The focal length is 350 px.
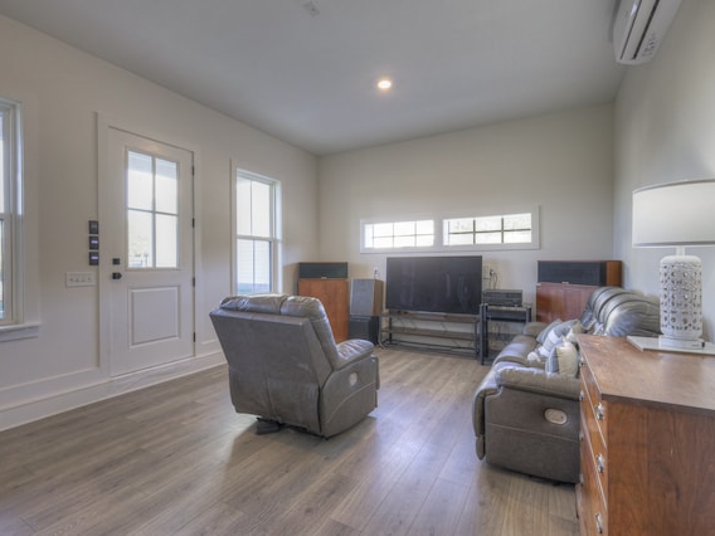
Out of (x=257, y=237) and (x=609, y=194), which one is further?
(x=257, y=237)

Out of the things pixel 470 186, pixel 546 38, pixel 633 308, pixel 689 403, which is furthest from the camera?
pixel 470 186

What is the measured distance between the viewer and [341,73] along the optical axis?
3.37 m

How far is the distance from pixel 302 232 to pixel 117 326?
9.98 feet

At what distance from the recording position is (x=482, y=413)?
2.03 meters

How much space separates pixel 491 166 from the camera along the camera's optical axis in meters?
4.70

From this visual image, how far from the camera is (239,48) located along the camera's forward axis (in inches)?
116

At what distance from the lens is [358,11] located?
2528 mm

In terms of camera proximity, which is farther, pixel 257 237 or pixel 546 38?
pixel 257 237

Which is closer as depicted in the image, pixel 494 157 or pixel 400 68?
pixel 400 68

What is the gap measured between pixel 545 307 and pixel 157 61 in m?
4.68

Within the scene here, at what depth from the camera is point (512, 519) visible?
1.63 m

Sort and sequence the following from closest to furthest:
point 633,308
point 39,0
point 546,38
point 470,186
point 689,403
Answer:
point 689,403, point 633,308, point 39,0, point 546,38, point 470,186

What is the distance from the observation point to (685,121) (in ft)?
6.74

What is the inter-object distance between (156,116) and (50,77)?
88cm

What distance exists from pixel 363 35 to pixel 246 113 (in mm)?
2032

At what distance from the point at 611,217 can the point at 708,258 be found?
2679 mm

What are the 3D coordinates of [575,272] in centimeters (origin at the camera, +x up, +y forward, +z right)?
(-5, 380, 233)

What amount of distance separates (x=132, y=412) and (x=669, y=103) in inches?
175

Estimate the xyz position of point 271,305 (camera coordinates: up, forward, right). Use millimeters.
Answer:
(-238, 2226, -556)

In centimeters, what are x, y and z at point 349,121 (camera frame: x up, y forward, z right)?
(190, 452, -11)

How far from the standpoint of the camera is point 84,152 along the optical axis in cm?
295

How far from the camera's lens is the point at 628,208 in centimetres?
330
